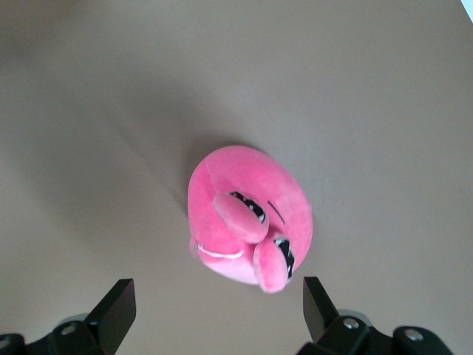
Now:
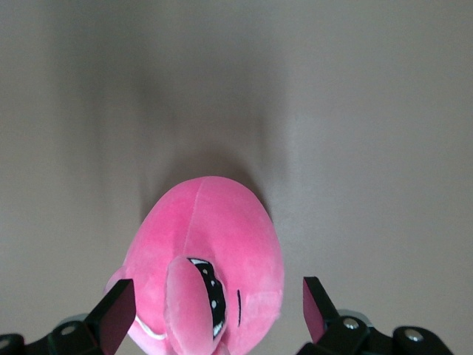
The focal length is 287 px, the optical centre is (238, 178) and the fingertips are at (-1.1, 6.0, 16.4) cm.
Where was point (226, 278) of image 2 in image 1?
[254, 197]
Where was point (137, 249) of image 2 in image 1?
[193, 220]
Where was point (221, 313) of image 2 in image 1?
[259, 210]
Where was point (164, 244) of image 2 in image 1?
[206, 204]
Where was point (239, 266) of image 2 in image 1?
[259, 187]
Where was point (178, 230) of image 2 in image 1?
[208, 191]
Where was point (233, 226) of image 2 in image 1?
[239, 166]
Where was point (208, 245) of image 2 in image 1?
[230, 186]
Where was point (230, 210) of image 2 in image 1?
[231, 160]
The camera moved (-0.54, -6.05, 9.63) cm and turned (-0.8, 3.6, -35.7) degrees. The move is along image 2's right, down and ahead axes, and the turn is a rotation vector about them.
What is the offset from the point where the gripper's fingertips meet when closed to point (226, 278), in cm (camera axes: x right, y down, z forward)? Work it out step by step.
In image 1: (254, 197)
Lens distortion: small
With the camera's turn undone = (254, 197) rotated by (0.8, -3.6, 35.7) degrees = (224, 194)
Shift in y = 194 - 278 = -84 px
Pixels from centre = 194 - 178 = 16 px
Depth = (focal length · move down - pixels from centre · move ahead) / shift = (287 · (-6.05) - 16 · 9.63) / (-84) = (-1736.35 - 154.08) / (-84) = -1890.43 / (-84) = 22.5 cm
Right of the camera = (x - centre x) · depth / focal length = (226 - 238) · 22.5 / 287 = -0.9 cm
Down from the camera = (y - centre y) · depth / focal length = (278 - 178) · 22.5 / 287 = 7.8 cm
Offset = (right, down, depth) - fingertips = (-0.9, 7.8, 22.5) - (-1.1, 6.0, 16.4) = (0.2, 1.8, 6.1) cm
Between the fingers? no
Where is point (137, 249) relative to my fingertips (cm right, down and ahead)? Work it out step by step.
In image 1: (193, 220)
Lens distortion: small
With the camera's turn undone = (193, 220) rotated by (0.8, -3.6, 35.7) degrees = (160, 177)
Shift in y = 177 - 249 = -72 px
Pixels from centre = 177 - 178 = -1 px
Depth = (focal length · move down - pixels from centre · move ahead) / shift = (287 · (-6.05) - (-1) · 9.63) / (-72) = (-1736.35 - (-9.63)) / (-72) = -1726.72 / (-72) = 24.0 cm
Right of the camera = (x - centre x) · depth / focal length = (137 - 238) · 24.0 / 287 = -8.4 cm
Down from the camera = (y - centre y) · depth / focal length = (249 - 178) · 24.0 / 287 = 5.9 cm
Offset = (right, down, depth) - fingertips = (-8.4, 5.9, 24.0) - (-1.1, 6.0, 16.4) = (-7.3, -0.1, 7.6) cm
Between the fingers? no
